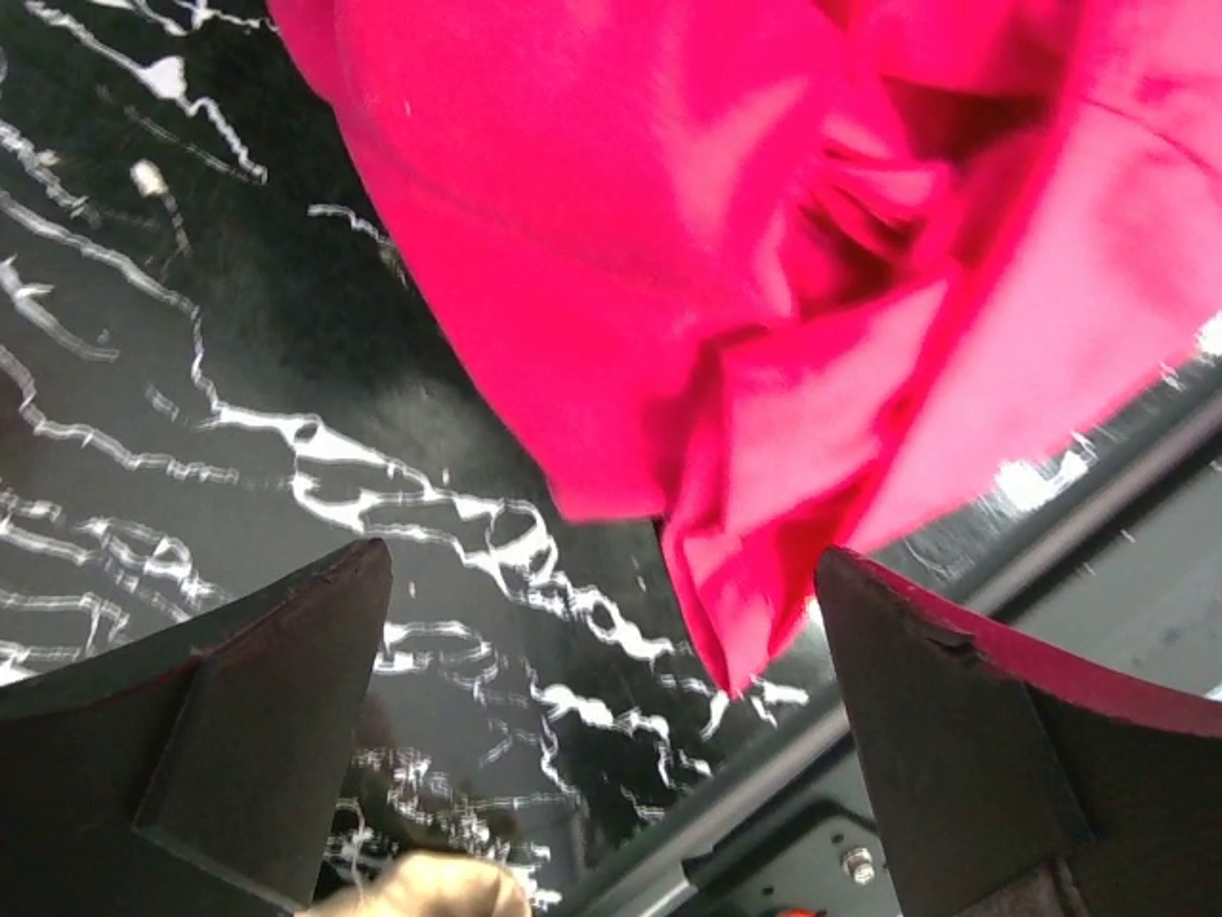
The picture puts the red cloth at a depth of 0.13 m.
